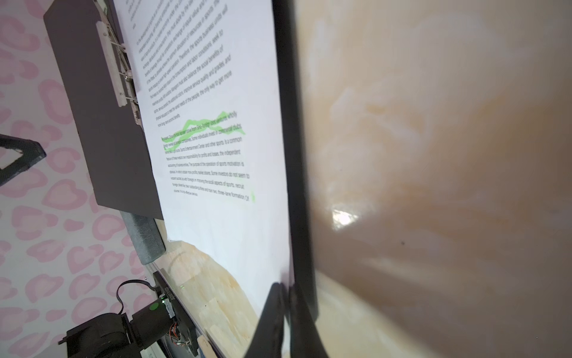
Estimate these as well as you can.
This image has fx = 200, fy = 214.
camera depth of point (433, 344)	3 inches.
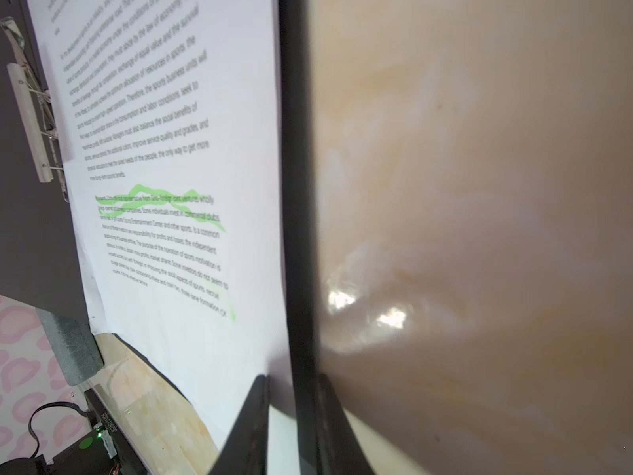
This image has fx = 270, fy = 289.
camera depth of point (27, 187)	8 inches.
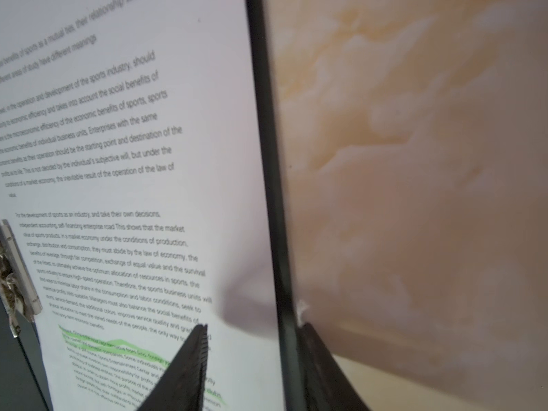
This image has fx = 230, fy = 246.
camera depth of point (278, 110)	3 inches.
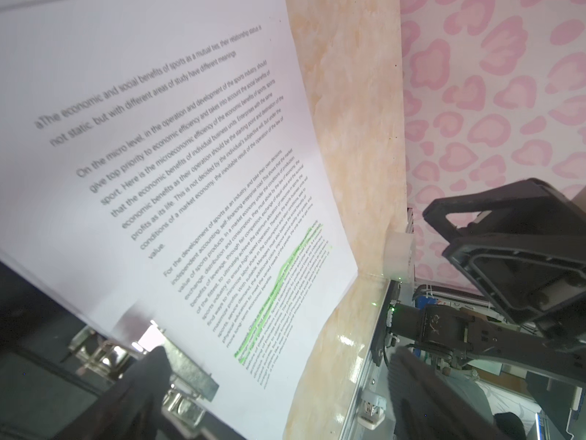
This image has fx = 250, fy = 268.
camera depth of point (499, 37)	19 inches.
